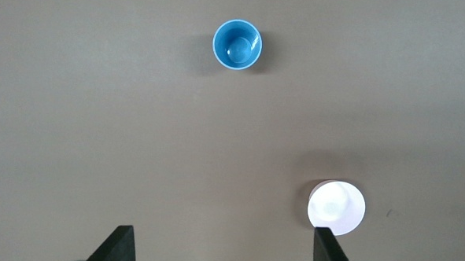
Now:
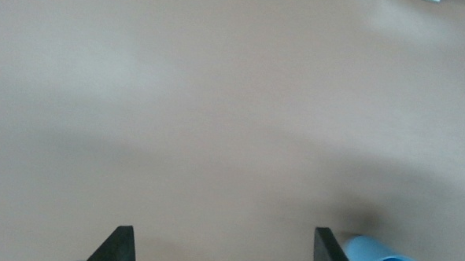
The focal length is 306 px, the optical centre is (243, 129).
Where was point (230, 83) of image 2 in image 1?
[342, 13]
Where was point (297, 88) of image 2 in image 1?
[396, 2]
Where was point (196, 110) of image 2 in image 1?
[320, 42]
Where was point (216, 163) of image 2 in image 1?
[345, 80]
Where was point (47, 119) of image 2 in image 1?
[206, 81]
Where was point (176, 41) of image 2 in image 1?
out of view
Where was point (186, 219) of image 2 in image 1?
[331, 129]
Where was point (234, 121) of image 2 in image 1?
[352, 42]
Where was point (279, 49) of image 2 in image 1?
out of view
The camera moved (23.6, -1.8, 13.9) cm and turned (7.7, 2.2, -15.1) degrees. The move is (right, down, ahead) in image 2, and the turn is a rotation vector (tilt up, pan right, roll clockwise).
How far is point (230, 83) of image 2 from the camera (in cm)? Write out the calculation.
Same point in image 1: (342, 13)
Lens distortion: small
Without the rotation = (342, 13) rotated by (-7.7, -2.2, 15.1) degrees = (346, 85)
Parallax in x = 346 − 230 = 116 px
Pixels from centre = 346 − 243 = 103 px
Depth = (focal length × move right − pixels from centre × move ahead) / parallax = (306 × 23.6 − 103 × 13.9) / 116 = (7221.6 − 1431.7) / 116 = 5789.9 / 116 = 49.9 cm
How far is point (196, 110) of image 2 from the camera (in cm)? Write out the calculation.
Same point in image 1: (320, 42)
Lens distortion: small
Without the rotation = (320, 42) rotated by (-7.7, -2.2, 15.1) degrees = (320, 106)
Parallax in x = 320 − 196 = 124 px
Pixels from centre = 320 − 243 = 77 px
Depth = (focal length × move right − pixels from centre × move ahead) / parallax = (306 × 23.6 − 77 × 13.9) / 124 = (7221.6 − 1070.3) / 124 = 6151.3 / 124 = 49.6 cm
